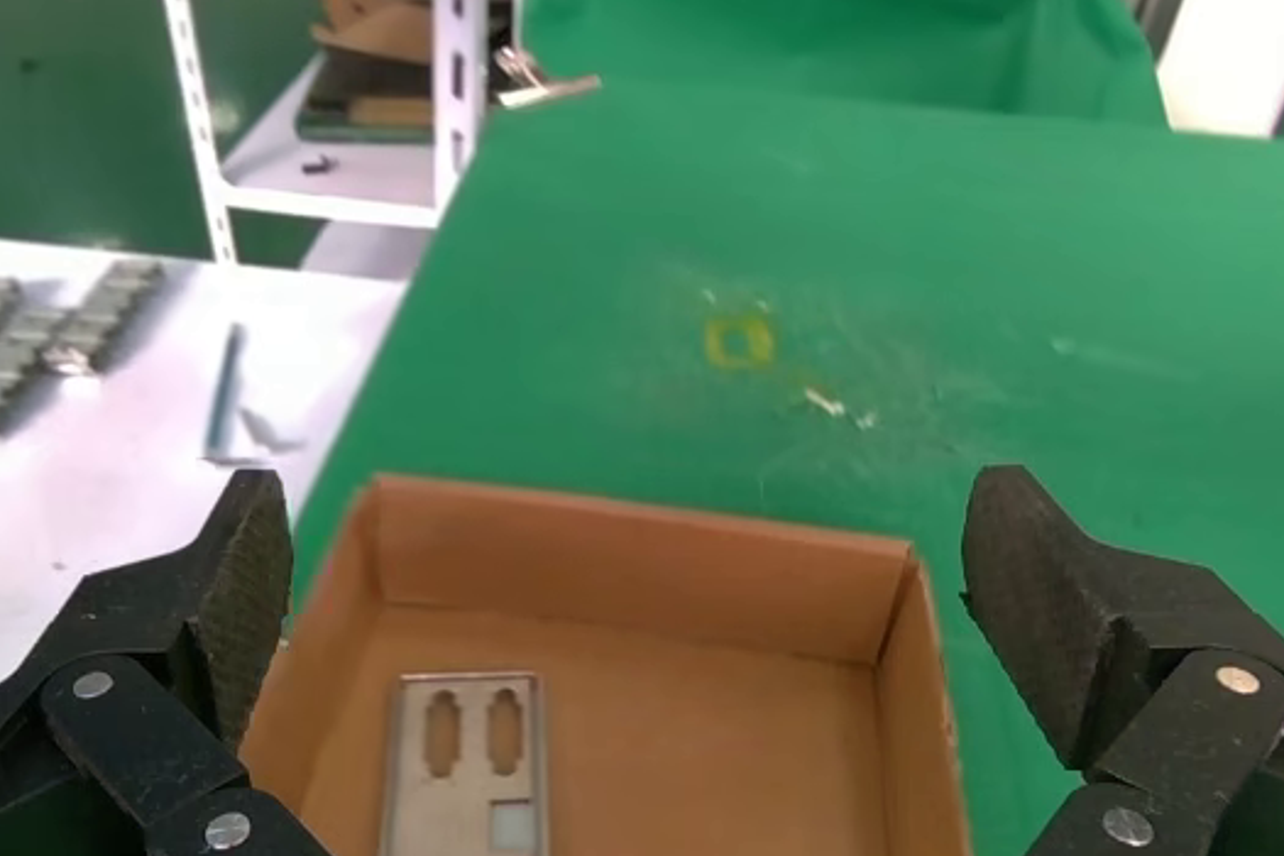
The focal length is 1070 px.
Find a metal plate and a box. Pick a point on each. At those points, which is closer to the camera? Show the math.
Metal plate: pixel (465, 815), depth ~ 30.6 cm
Box: pixel (725, 639), depth ~ 35.5 cm
Comparison: 30.6 < 35.5
Closer to the camera: metal plate
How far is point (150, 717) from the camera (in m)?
0.101
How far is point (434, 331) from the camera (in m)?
0.494
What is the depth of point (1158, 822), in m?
0.085
